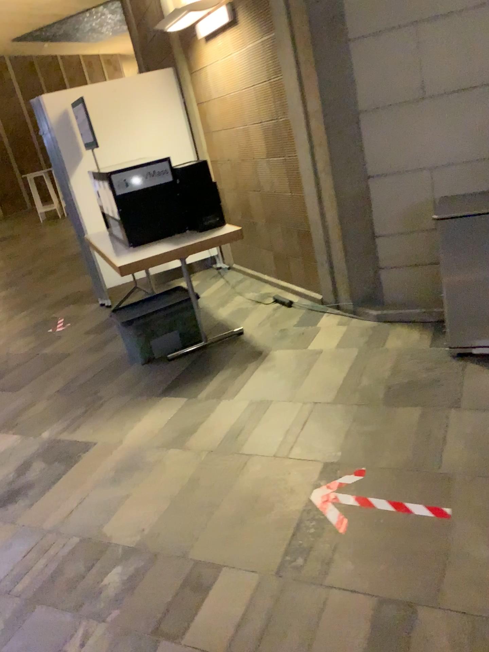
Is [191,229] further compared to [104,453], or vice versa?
[191,229]

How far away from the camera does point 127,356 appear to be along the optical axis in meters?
3.76

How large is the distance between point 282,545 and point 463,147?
2456 mm

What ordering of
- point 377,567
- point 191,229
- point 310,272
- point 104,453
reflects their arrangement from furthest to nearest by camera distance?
1. point 310,272
2. point 191,229
3. point 104,453
4. point 377,567

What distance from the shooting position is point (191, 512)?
7.13 feet

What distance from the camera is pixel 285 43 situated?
3.21 m

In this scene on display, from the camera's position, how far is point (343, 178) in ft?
11.2

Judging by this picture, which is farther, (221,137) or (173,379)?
(221,137)

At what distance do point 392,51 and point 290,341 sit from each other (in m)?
1.83

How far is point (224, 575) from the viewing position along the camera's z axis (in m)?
1.83

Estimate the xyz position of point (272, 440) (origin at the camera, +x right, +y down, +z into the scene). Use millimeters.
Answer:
(137, 570, 2523)

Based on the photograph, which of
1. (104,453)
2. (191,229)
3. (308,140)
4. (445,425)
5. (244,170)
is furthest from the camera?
(244,170)

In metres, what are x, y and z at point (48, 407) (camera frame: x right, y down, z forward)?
(-1.24, 0.56, 3.42)

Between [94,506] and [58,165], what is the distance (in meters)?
3.59

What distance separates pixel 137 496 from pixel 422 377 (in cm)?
151

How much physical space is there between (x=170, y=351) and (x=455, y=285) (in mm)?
1898

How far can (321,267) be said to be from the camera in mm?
3682

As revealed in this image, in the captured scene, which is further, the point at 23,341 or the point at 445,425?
the point at 23,341

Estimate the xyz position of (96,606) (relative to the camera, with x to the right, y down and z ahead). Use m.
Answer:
(-0.50, 0.98, 1.83)

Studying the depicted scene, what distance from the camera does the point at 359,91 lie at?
3240mm

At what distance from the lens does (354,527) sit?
1902 millimetres

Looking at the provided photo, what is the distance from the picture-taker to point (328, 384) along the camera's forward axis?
2.90m

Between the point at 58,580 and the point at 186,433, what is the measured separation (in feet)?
3.10
